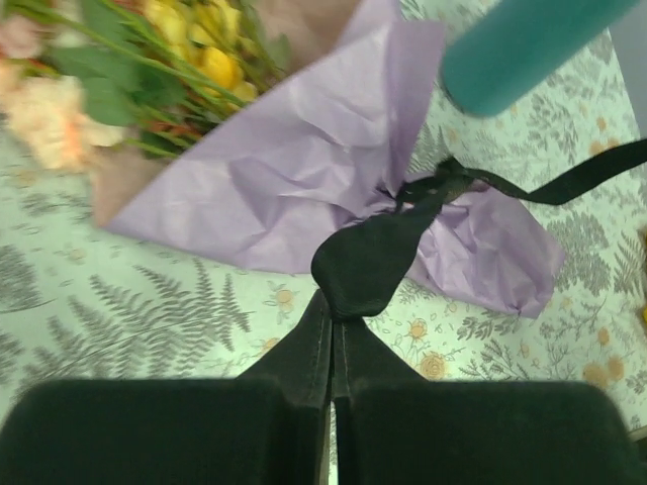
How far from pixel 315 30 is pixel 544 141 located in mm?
332

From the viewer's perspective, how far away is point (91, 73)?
11.74 inches

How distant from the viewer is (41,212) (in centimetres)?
31.3

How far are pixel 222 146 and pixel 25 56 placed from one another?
0.461ft

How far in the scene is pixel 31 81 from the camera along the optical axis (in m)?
0.286

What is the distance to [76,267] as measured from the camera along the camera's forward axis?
1.024 feet

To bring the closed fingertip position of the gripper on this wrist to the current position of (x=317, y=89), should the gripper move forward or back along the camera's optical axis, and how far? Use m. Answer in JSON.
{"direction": "forward", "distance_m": 0.118}

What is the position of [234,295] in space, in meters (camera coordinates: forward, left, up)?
(0.347, 0.070, -0.042)

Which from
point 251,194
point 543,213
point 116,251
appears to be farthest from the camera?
point 543,213

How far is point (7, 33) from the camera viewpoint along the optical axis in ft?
0.892

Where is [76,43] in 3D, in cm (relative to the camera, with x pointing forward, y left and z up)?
(29.4, 16.4, 13.2)

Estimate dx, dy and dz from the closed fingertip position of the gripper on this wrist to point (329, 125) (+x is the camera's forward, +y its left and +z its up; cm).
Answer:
(12.6, 0.1, 9.4)

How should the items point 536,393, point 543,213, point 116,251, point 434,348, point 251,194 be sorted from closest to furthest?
1. point 536,393
2. point 251,194
3. point 116,251
4. point 434,348
5. point 543,213

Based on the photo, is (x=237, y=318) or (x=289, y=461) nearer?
(x=289, y=461)

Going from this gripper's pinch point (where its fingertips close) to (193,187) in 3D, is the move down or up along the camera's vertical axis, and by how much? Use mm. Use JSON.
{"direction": "up", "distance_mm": 56}

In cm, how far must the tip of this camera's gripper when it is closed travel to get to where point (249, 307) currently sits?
21.3

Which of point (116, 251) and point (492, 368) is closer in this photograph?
point (116, 251)

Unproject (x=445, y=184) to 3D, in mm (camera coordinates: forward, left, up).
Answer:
(377, -107, 51)

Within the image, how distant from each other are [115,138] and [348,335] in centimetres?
27.2

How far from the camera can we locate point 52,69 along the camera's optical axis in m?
0.297

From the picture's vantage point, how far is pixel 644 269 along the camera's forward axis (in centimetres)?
55.3

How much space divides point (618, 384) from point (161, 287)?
506 millimetres

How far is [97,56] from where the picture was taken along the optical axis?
29.8 centimetres

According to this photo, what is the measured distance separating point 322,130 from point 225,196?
77 millimetres

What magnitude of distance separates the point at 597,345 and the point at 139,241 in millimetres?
498

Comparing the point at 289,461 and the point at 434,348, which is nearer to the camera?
the point at 289,461

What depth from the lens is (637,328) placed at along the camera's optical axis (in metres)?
0.518
